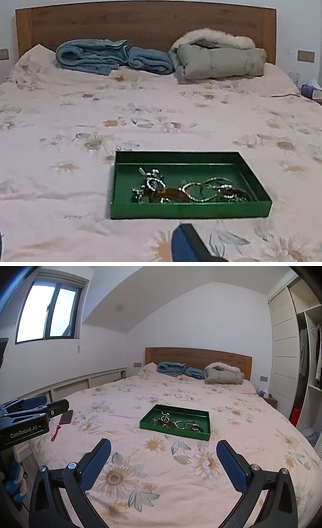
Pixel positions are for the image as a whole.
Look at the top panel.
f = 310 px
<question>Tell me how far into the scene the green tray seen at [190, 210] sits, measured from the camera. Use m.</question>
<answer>~0.518 metres</answer>
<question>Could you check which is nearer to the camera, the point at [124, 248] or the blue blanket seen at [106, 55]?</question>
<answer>the point at [124, 248]</answer>
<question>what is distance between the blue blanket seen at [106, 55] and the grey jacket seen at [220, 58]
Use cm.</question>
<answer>~64.9 centimetres</answer>
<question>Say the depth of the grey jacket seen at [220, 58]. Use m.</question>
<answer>~1.638 metres</answer>
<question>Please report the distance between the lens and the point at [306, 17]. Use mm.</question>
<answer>~2094 millimetres</answer>
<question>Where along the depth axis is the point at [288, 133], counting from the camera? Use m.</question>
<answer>~0.994 metres</answer>
